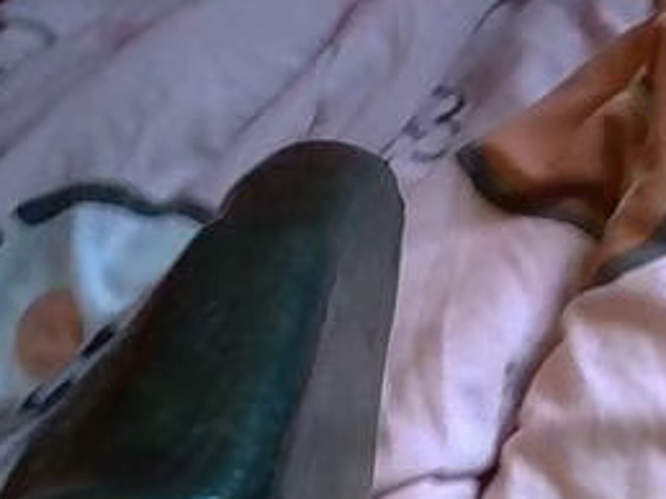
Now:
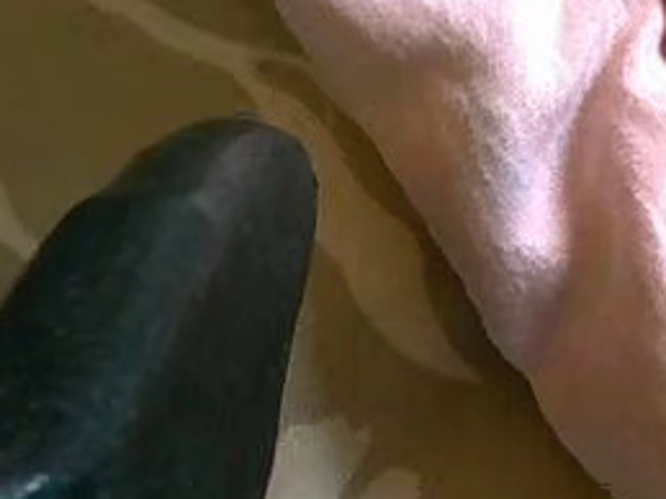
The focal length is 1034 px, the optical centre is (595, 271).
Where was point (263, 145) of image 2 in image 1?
on the gripper
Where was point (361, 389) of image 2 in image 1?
out of view
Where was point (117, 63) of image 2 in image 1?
out of view
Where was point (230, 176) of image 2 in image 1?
on the gripper
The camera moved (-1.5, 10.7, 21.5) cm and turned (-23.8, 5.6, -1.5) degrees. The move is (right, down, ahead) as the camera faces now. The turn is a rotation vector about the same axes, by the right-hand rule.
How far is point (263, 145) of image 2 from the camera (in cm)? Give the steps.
Match in image 1: it moves with the camera, so can't triangulate
Depth: about 8.9 cm
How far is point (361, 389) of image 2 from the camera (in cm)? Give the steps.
Match in image 1: out of view, so can't triangulate
Depth: about 11.7 cm
